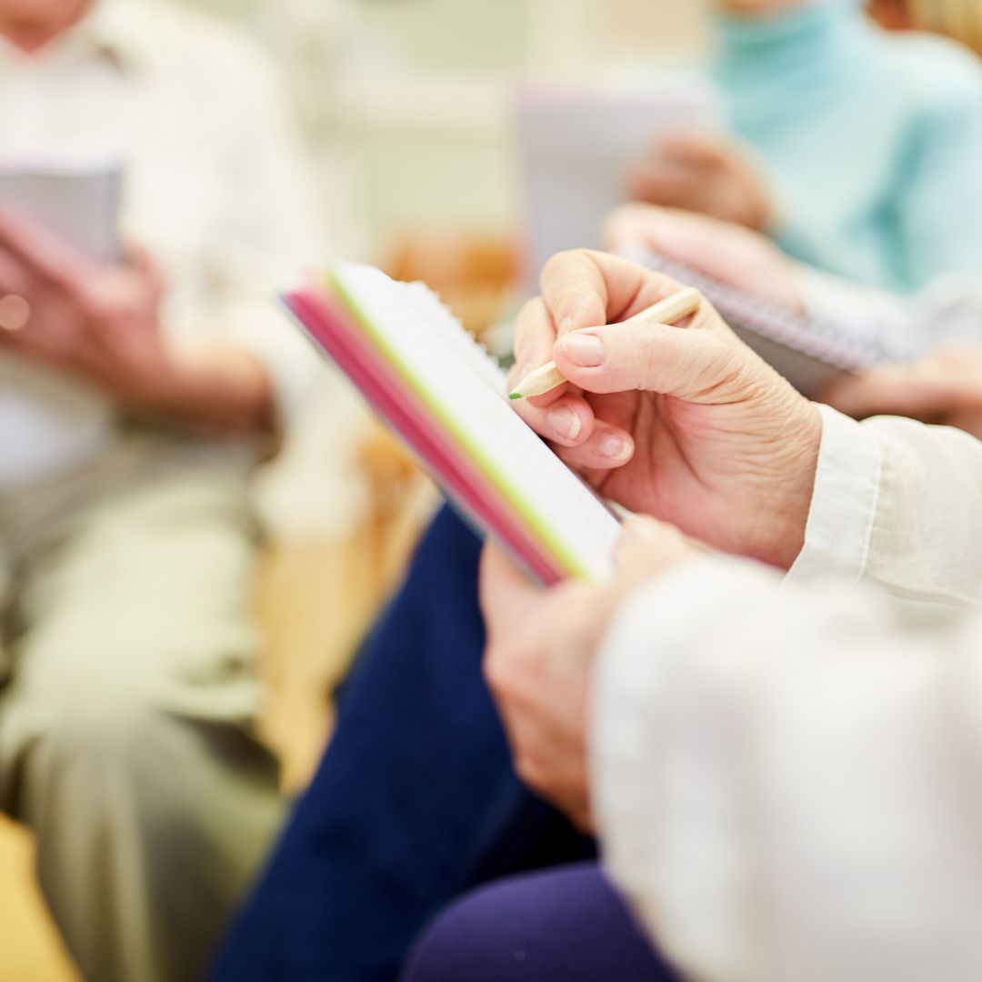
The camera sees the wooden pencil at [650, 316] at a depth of 58.2 cm.
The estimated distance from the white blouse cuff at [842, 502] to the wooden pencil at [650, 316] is 10.1 cm.
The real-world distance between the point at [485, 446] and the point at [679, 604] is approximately 9.2 cm.
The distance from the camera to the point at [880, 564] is 58.5 cm.
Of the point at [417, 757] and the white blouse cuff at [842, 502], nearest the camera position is the white blouse cuff at [842, 502].
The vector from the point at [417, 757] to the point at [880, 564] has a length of 31.4 cm.
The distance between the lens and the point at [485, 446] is 53.0 cm.
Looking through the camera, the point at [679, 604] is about 48.4 cm away.
